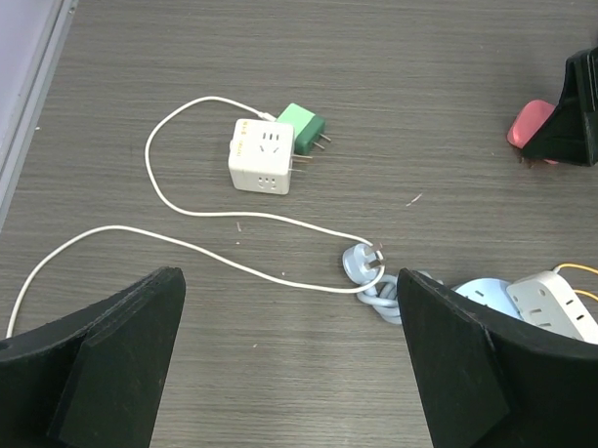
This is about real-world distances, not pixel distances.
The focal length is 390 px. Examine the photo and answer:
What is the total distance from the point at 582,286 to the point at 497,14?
1.208ft

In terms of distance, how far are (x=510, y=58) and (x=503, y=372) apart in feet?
1.724

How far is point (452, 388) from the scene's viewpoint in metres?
0.096

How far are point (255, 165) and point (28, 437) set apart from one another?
0.305 m

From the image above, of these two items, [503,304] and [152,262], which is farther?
[152,262]

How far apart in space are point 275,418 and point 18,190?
0.351m

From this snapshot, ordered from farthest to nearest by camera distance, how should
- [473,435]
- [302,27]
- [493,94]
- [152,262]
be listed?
1. [302,27]
2. [493,94]
3. [152,262]
4. [473,435]

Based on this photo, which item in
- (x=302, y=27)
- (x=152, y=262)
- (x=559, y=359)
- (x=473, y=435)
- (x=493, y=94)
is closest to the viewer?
(x=559, y=359)

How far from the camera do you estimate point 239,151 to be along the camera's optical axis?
358 mm

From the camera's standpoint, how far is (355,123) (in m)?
0.441

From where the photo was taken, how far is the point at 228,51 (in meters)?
0.477

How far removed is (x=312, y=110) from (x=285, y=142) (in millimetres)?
104

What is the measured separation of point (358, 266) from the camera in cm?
34.9

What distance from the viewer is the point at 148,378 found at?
0.366 feet

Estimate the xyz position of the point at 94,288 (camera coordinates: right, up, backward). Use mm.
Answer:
(-197, -62, -366)

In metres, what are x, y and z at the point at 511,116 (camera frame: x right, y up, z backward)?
(0.250, 0.126, -0.449)

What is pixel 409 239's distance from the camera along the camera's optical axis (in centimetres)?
39.0

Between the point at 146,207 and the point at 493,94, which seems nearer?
the point at 146,207

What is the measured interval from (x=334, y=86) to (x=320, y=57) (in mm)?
49

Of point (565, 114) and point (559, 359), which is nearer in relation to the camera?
point (559, 359)

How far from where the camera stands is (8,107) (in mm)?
476

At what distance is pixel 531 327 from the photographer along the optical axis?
3.44 inches

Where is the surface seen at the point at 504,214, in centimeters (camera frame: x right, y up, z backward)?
(21.7, 1.0, -40.3)
